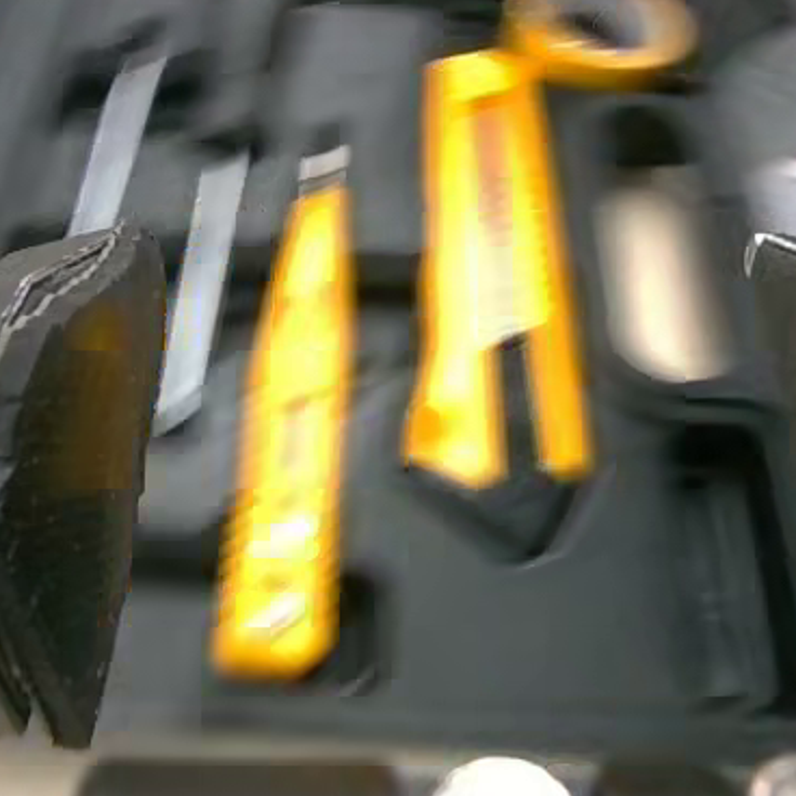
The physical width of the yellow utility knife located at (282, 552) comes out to 0.022 m.
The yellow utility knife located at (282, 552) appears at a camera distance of 0.172 m.
